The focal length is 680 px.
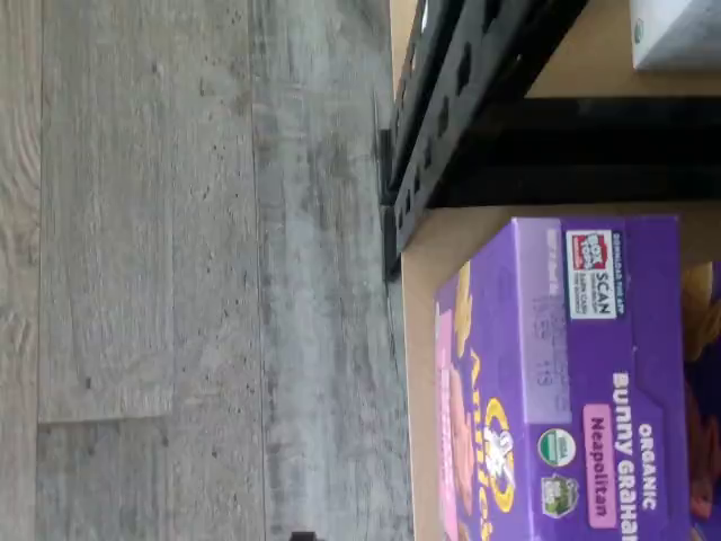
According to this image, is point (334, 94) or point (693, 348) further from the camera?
point (334, 94)

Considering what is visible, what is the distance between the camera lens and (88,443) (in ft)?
1.42

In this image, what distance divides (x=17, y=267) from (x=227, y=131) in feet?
0.54

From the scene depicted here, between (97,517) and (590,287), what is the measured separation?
0.36 m

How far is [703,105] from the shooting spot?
34.4 centimetres

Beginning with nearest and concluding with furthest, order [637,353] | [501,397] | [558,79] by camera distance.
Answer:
[637,353], [501,397], [558,79]

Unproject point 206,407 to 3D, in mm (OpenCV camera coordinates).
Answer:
(-106, 81, 443)

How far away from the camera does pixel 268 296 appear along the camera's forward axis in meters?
0.46

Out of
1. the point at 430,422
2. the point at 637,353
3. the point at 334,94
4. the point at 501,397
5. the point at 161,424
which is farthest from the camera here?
the point at 334,94

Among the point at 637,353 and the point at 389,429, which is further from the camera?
the point at 389,429

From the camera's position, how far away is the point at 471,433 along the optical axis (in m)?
0.25

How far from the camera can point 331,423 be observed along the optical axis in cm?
44.7

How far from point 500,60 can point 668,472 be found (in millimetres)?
115

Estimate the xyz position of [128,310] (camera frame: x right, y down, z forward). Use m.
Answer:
(-0.159, 0.018, 0.449)

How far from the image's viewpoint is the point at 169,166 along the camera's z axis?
1.528ft

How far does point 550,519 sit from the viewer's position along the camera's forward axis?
17.9 centimetres

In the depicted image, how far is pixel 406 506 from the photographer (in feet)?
1.45

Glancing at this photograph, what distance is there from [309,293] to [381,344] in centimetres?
6.0

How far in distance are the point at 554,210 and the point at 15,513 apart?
37.9cm

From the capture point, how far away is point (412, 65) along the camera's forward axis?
321 millimetres

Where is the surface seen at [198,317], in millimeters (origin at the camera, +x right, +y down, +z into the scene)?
(-114, 23, 452)

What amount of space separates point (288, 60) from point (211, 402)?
244 millimetres

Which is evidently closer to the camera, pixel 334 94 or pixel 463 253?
pixel 463 253
